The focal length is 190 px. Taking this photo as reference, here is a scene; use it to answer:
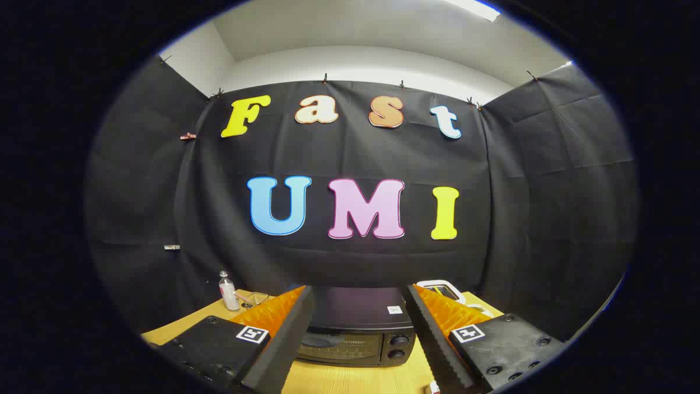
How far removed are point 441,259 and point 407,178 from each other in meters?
0.502

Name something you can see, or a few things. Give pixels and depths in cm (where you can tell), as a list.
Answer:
- light wooden table (342,390)
- toaster oven (357,331): 26.3 cm
- small bottle (228,290): 48.7 cm

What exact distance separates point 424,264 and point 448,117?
1.015m

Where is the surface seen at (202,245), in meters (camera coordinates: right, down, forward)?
(-0.796, 0.274, 0.762)

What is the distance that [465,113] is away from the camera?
103.3cm

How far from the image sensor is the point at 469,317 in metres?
0.069

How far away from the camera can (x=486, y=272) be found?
0.827 metres

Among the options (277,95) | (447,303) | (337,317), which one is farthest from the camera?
(277,95)

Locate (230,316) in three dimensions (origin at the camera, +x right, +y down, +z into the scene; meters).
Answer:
(-0.445, 0.475, 0.450)

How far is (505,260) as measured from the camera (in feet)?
2.476

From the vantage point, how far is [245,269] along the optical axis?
771mm

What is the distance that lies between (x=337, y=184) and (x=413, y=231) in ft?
1.451

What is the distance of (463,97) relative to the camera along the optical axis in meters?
1.074

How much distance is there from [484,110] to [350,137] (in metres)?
1.040

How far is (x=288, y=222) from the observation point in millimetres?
841

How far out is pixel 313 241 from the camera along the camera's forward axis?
0.832 m

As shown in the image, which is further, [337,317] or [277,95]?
[277,95]

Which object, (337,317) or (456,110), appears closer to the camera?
(337,317)
